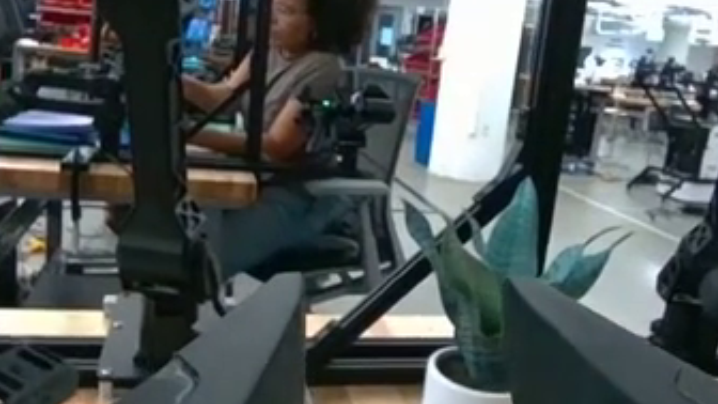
<question>The spot at (167, 127) and the spot at (669, 370): which is further from the camera?
A. the spot at (167, 127)
B. the spot at (669, 370)</question>
<answer>A.</answer>
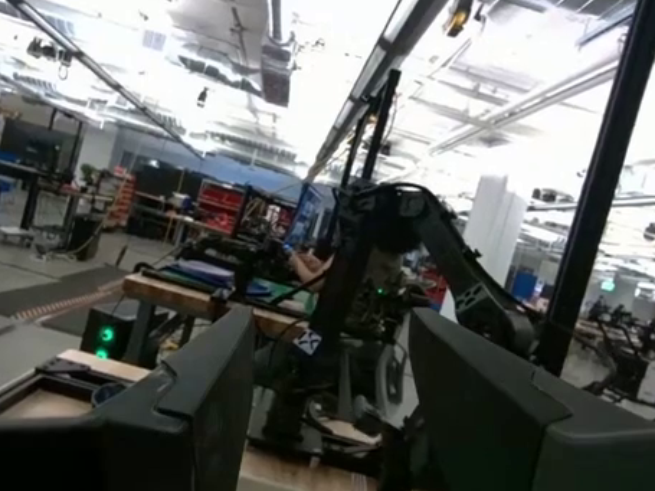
<question>The spot at (25, 316) and the spot at (518, 154): which is further from the camera?
A. the spot at (25, 316)
B. the spot at (518, 154)</question>
<answer>B.</answer>
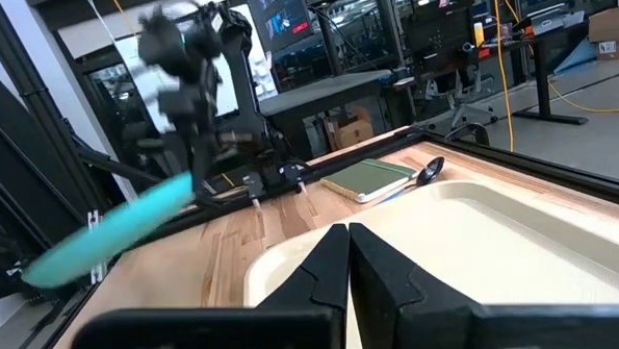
<question>The spot at (582, 128) and the spot at (200, 122): which is further from the camera?
A. the spot at (200, 122)
B. the spot at (582, 128)</question>
<answer>B.</answer>
